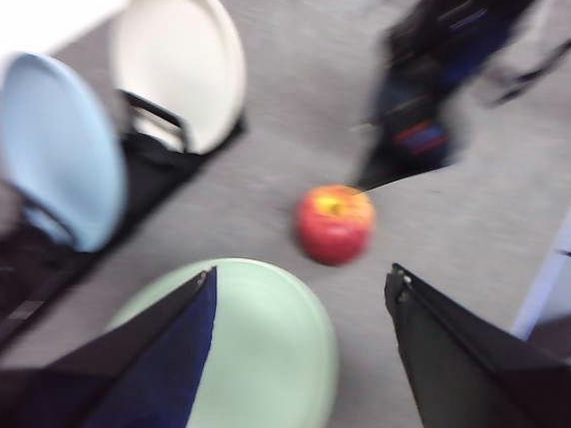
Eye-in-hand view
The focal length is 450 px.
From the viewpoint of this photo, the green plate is 390 millimeters away.
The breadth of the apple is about 72 millimeters.
